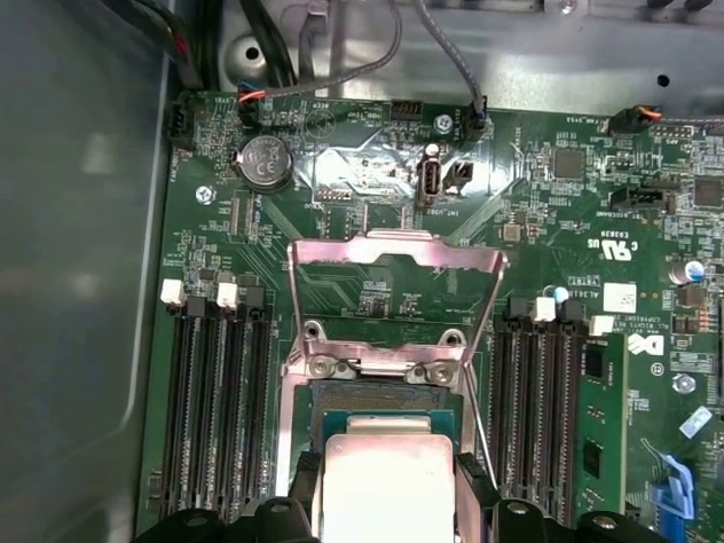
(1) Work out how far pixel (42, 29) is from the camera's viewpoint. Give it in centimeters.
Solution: roughly 11.3 cm
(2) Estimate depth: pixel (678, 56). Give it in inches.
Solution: roughly 8.0 in
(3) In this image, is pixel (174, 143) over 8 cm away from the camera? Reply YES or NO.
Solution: YES
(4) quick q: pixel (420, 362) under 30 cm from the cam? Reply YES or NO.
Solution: YES
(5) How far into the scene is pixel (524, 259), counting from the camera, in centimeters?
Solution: roughly 18.1 cm
